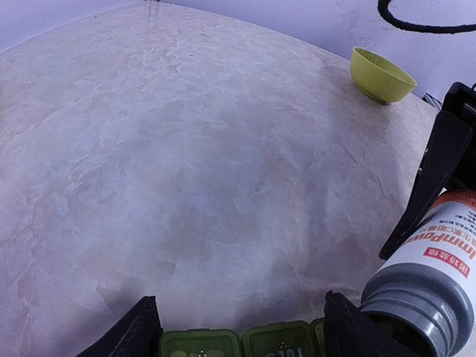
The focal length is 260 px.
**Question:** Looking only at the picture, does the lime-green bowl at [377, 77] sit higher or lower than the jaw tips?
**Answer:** Higher

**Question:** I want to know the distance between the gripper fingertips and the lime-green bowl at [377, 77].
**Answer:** 0.339 m

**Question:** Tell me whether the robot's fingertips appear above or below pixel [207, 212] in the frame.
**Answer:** Below

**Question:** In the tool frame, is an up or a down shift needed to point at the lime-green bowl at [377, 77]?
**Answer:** Up

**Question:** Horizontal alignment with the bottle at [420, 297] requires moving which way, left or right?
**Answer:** Right

